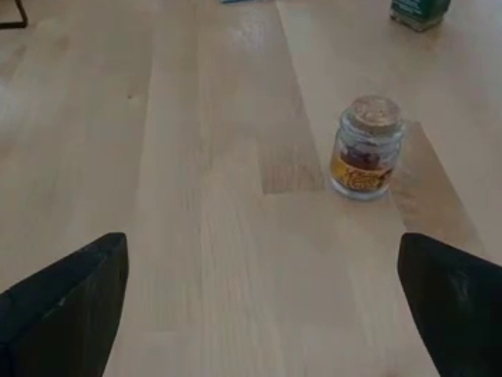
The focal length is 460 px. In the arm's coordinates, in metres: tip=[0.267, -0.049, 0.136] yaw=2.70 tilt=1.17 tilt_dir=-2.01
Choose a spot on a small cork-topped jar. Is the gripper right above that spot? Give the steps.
Small cork-topped jar: at (366, 148)
Going straight down, the gripper lands: below the image
Offset right in the image ~ 0.073 m
Offset up in the image ~ 0.142 m
Image right, in the arm's axes = (cos(yaw), sin(yaw)) = (cos(2.70), sin(2.70)) = (-0.904, 0.427)
Image up, in the arm's axes = (-sin(yaw), cos(yaw)) = (-0.427, -0.904)
Move = offset right * image right + offset up * image up = 0.073 * (-0.904, 0.427) + 0.142 * (-0.427, -0.904) = (-0.127, -0.097) m
Target = tip + move = (0.267, -0.049) + (-0.127, -0.097) = (0.140, -0.146) m
Distance to move = sqrt((-0.127)**2 + (-0.097)**2) = 0.160 m
Lined up (within 0.02 m)? 0.160 >= 0.02, so no
